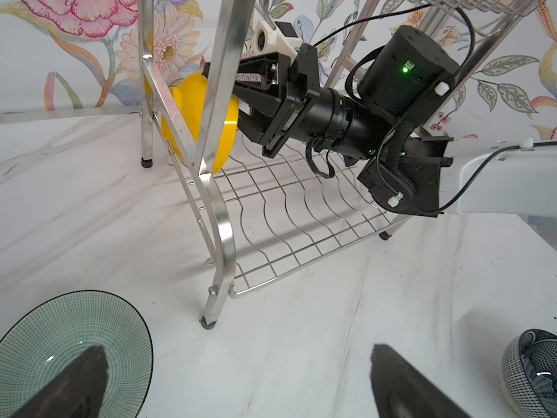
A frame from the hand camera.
Query: I'm trying to figure out which is closer to the gripper's fingertips, the yellow bowl located at (189, 92) or the steel dish rack located at (274, 216). Which is it?
Result: the yellow bowl
Query: Picture-wise, is the steel dish rack located at (274, 216) up or down from the green bowl located at (84, 318)?
Result: up
Query: The steel dish rack located at (274, 216) is fixed. To meet it, should the green bowl located at (84, 318) go farther from the camera or closer to the camera? Reply with one of those two words.
Result: farther
